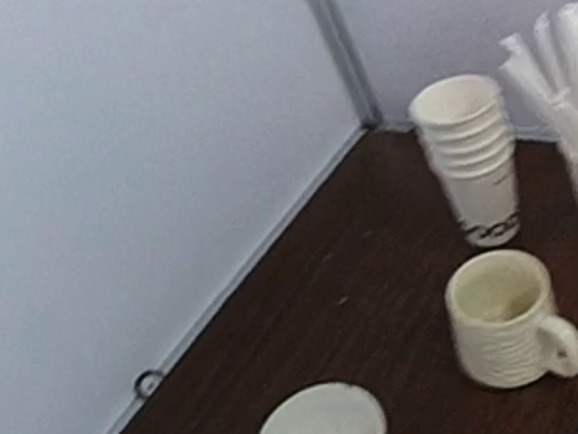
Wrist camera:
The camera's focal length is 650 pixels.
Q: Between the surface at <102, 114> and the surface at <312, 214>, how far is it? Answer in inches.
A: 12.7 in
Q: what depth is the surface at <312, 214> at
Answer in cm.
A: 88.9 cm
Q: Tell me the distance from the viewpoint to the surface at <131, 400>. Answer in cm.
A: 75.5 cm
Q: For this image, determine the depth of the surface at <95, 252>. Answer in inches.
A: 28.0 in
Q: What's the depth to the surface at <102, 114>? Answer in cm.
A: 70.5 cm
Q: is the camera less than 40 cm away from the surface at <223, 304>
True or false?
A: false
